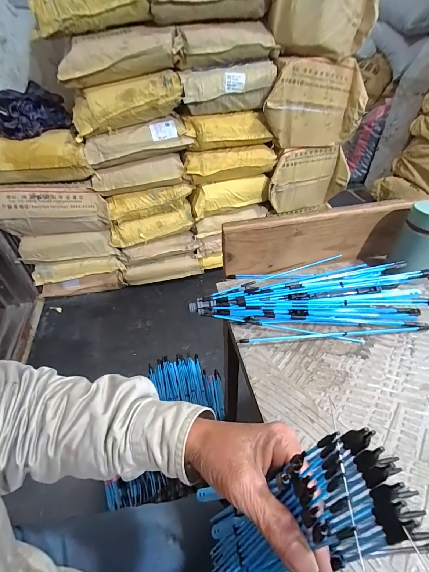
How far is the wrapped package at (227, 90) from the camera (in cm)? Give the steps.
Edge pixels: (183, 91), (276, 78)
True size ≈ 36.7 cm
Apparent size = √((276 − 183)² + (91 − 78)²) = 94 px
Focal length ≈ 280 px
Depth = focal length × true size / apparent size = 280 × 36.7 / 94 = 109.3 cm
